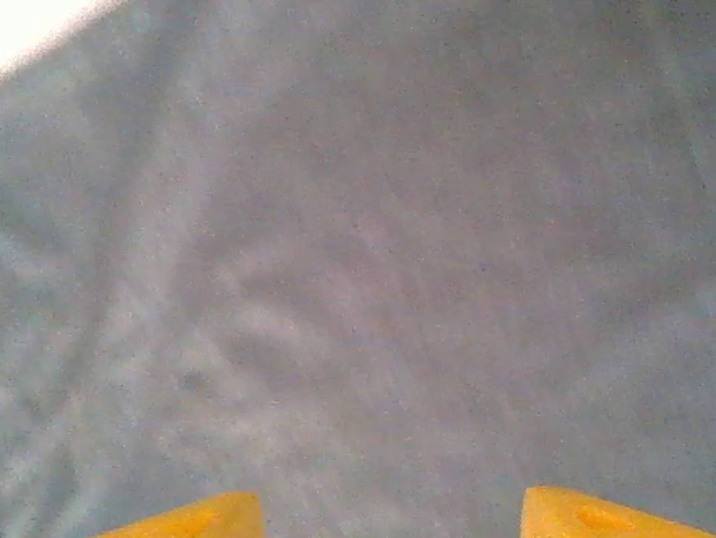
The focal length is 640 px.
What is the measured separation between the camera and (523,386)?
7.27 inches

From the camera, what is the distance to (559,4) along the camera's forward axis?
16.9cm

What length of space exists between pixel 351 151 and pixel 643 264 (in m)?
0.091

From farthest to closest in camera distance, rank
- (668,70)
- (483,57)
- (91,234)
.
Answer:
(91,234) > (483,57) > (668,70)

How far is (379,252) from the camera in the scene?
200 millimetres

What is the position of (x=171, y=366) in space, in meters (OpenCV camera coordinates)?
(-0.071, 0.037, 0.244)

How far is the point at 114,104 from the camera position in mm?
241

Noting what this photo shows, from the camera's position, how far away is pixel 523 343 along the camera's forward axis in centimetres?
18.3

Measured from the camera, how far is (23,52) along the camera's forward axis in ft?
0.859

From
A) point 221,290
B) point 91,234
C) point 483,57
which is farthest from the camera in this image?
point 91,234

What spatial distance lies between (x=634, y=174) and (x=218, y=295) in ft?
0.466

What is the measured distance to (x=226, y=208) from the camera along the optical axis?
224 mm

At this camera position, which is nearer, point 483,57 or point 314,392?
point 483,57

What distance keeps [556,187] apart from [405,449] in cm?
9.4

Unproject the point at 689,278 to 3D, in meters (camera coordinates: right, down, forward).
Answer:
(0.085, 0.003, 0.162)

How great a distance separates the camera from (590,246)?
0.172 m

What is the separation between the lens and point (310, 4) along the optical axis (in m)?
0.201

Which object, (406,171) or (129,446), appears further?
(129,446)

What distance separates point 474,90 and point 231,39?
0.086m

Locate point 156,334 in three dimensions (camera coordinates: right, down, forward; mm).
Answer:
(-77, 25, 246)

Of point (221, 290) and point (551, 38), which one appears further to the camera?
point (221, 290)

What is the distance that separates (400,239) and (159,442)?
131 millimetres

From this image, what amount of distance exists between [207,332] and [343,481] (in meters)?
0.072
